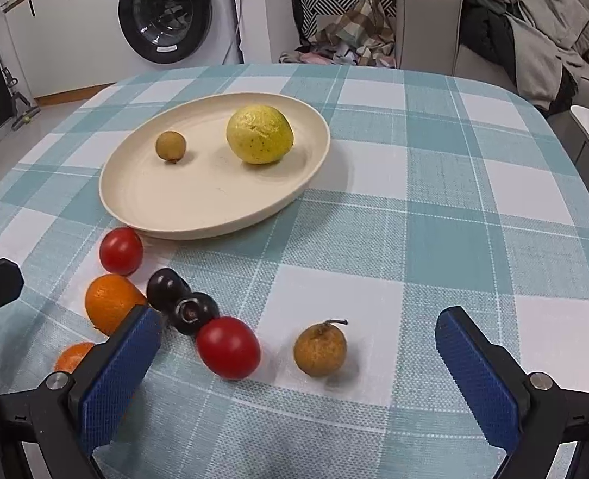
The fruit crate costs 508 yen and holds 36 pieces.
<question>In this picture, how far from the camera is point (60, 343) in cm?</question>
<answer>17.4 centimetres</answer>
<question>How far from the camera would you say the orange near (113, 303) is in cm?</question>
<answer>15.6 centimetres</answer>
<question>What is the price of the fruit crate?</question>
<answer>508 yen</answer>
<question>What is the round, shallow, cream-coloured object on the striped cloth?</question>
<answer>It is a plate or shallow bowl.</answer>
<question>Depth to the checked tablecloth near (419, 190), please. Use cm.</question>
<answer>24.6 centimetres</answer>
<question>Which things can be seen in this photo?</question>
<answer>There is a cream dish, a striped tablecloth, red, orange, dark, brown and yellow-green round fruits, blue-padded gripper fingers, and a front-loading washing machine in the background.</answer>
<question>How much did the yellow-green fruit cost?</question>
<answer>The photo can't show that.</answer>
